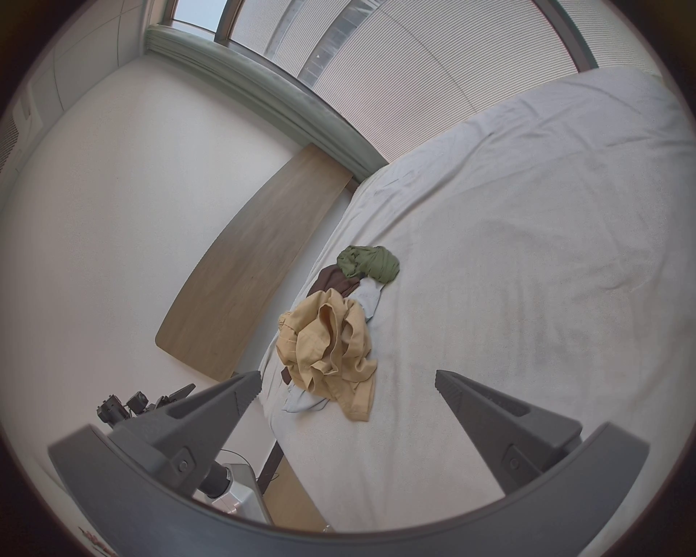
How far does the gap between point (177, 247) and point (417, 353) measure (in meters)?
1.070

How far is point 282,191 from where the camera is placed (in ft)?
3.233

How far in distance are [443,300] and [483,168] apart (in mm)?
390

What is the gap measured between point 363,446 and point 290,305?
0.813 m

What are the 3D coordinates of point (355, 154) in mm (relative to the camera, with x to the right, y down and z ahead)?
(51, -814, 1089)

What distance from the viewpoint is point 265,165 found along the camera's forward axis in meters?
1.013

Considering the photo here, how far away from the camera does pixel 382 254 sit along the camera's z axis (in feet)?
1.596

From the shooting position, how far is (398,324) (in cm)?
35.9

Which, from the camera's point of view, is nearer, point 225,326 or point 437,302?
point 437,302

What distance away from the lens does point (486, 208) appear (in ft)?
1.060

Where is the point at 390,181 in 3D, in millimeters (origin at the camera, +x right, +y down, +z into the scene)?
(213, -477, 848)

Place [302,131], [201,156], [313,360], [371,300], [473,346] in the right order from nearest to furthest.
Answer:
[473,346] → [313,360] → [371,300] → [201,156] → [302,131]

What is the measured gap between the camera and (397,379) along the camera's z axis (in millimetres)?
285

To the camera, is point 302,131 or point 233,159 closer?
point 233,159

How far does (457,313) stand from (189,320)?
981 mm

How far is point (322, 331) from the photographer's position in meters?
0.356

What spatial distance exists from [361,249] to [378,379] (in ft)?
1.139

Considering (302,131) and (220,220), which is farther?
(302,131)

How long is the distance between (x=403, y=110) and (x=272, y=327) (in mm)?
1396

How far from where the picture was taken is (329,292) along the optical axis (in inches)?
15.86

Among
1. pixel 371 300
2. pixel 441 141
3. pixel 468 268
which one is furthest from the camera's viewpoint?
pixel 441 141

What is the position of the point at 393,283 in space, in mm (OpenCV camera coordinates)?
(110, 10, 445)

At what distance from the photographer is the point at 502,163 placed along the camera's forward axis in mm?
335
